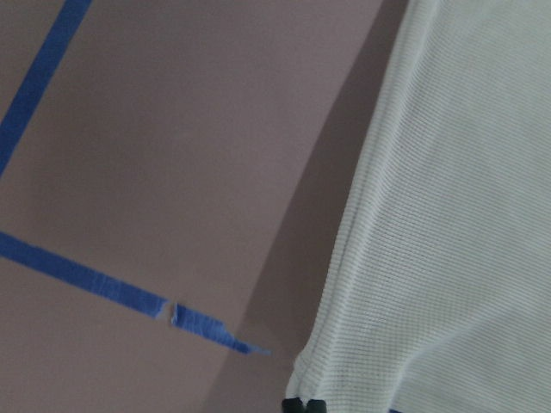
How far apart are the spot at (210, 169) and the spot at (430, 108) in real space, point to point? Use a full sentence. The distance of the spot at (210, 169) from the spot at (430, 108) is about 116 mm.
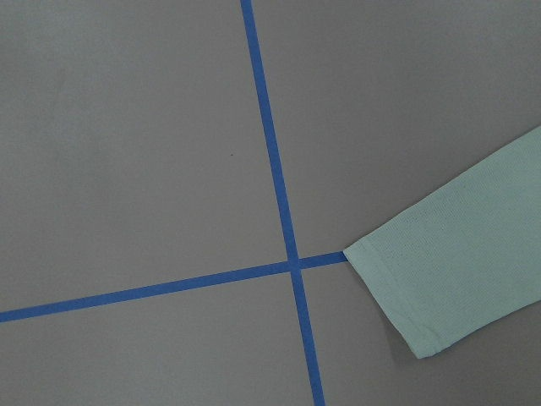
How far apart are the spot at (94, 131) and the spot at (9, 304) in real space, point to point? Use a full sentence. The distance of the spot at (94, 131) from the spot at (9, 304) is about 183 mm.
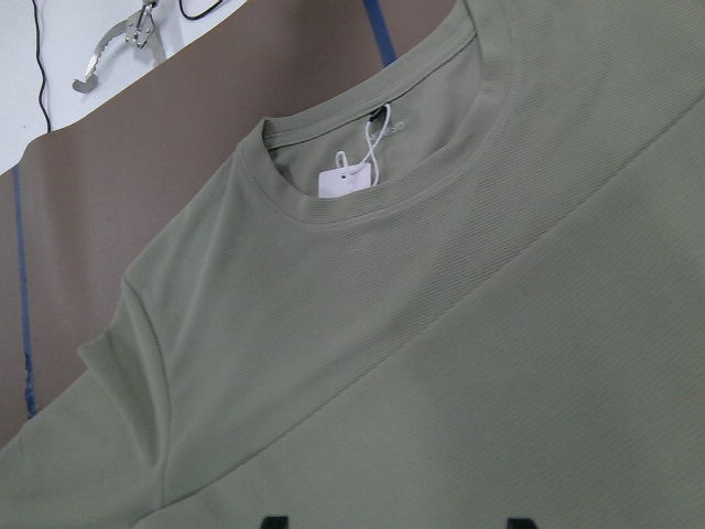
How far apart are the spot at (44, 444) and the spot at (567, 117) in real space, point to point? Use a full sentence. The distance of the spot at (44, 444) from the spot at (567, 117) is about 473 mm.
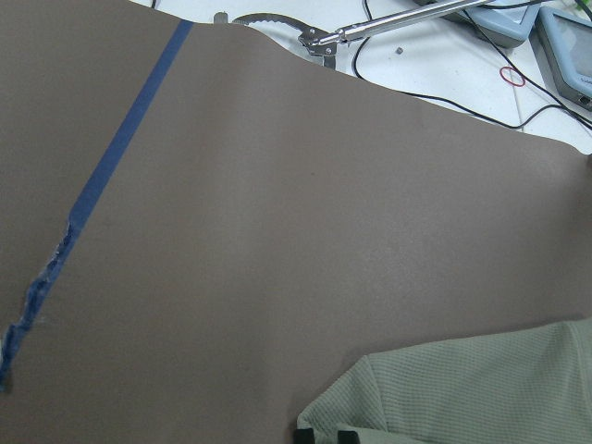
How far apart are the spot at (571, 372) and the spot at (393, 255) in real space, point to point? Use a full sentence. The distance of the spot at (571, 372) from the spot at (393, 255) is about 125 mm.
